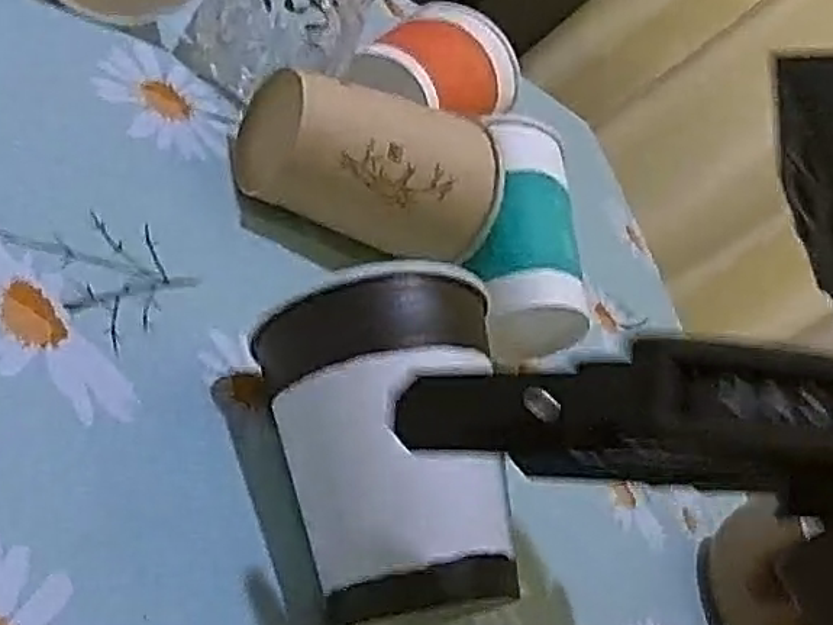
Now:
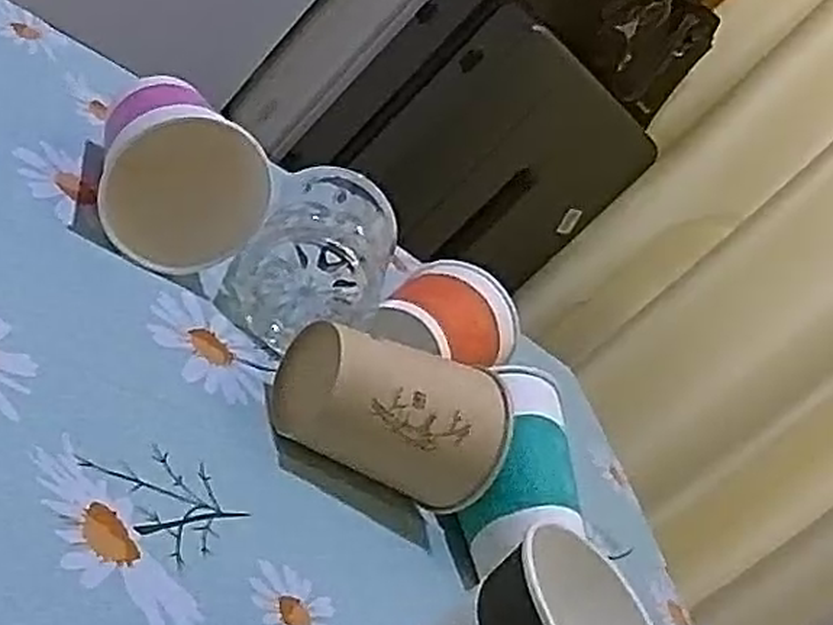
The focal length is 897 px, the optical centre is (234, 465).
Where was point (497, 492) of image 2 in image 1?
[488, 252]
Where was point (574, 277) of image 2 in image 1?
[597, 32]
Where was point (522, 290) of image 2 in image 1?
[540, 42]
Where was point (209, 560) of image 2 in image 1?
[150, 335]
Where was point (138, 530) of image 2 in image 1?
[67, 306]
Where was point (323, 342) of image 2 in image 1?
[286, 91]
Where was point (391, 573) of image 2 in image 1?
hidden
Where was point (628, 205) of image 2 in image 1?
out of view
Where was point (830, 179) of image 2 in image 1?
out of view
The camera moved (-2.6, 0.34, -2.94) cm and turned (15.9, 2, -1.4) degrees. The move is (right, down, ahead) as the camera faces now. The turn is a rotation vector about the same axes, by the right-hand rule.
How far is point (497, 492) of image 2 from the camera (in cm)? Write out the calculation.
In image 1: (488, 252)
Lens distortion: too large to triangulate
Depth by eye ≈ 39.7 cm
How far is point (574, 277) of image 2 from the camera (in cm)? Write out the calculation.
In image 1: (597, 32)
Lens distortion: too large to triangulate
Depth by eye ≈ 138.5 cm
